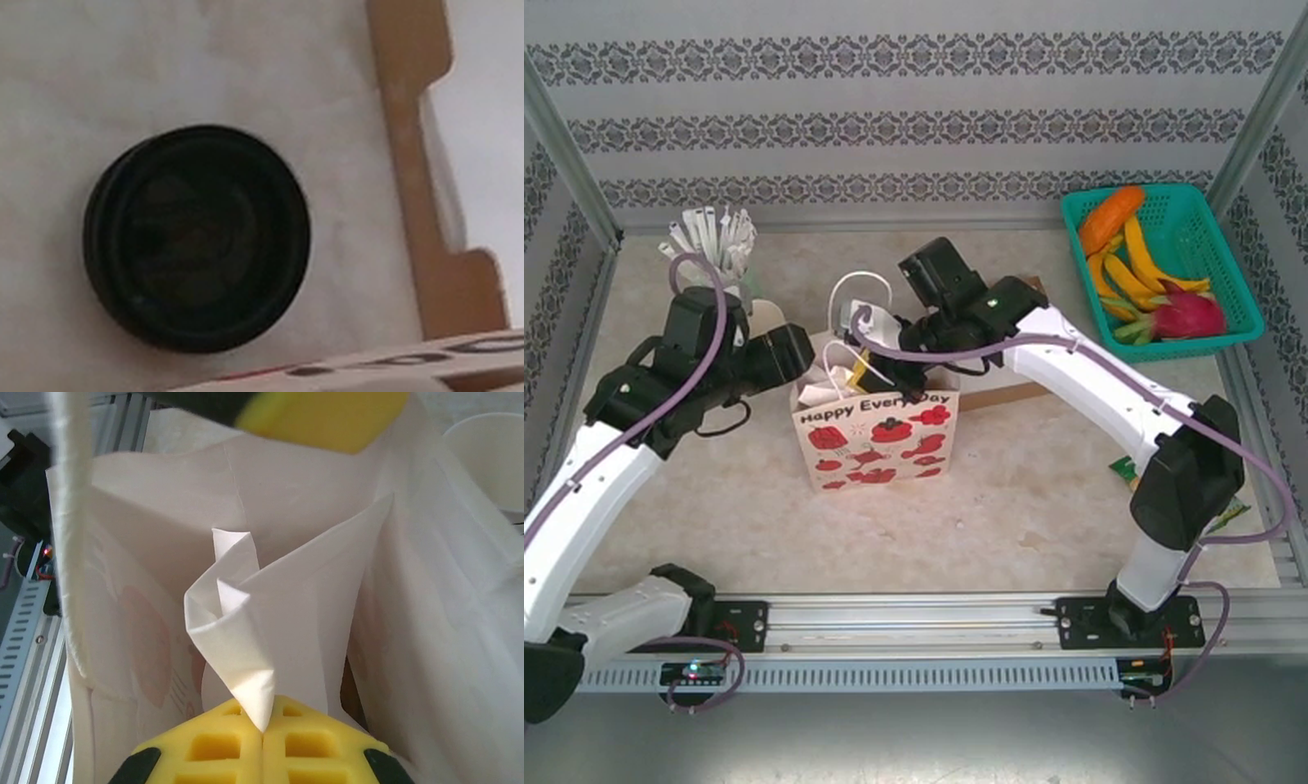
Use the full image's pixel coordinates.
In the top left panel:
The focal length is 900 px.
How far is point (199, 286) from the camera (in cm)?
36.2
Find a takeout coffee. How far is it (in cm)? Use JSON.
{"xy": [194, 236], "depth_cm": 36.4}
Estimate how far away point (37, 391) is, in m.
0.344
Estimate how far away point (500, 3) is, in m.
0.460
